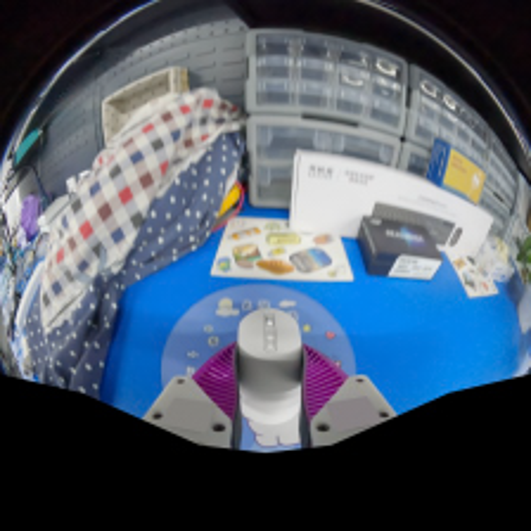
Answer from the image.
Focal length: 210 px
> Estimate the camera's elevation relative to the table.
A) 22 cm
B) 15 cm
A
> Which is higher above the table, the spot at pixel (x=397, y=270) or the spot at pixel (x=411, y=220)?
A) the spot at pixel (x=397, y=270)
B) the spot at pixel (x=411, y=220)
B
